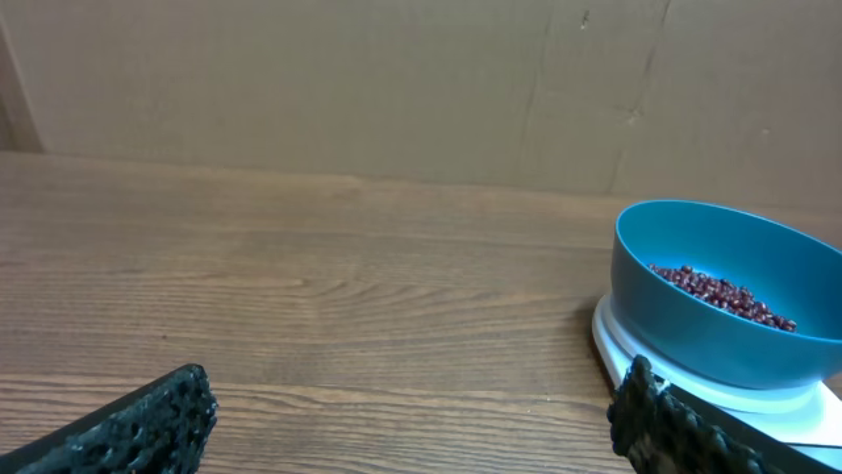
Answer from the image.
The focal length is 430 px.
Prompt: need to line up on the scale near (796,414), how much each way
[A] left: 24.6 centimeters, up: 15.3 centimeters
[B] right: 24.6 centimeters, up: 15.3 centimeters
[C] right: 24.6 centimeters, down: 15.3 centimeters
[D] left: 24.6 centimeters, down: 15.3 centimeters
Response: C

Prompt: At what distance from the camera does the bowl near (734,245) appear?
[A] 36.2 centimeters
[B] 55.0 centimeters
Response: A

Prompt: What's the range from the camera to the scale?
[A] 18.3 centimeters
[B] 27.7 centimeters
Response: B

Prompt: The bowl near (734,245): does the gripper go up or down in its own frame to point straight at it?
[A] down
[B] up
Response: A

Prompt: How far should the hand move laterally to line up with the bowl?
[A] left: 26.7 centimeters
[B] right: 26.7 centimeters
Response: B

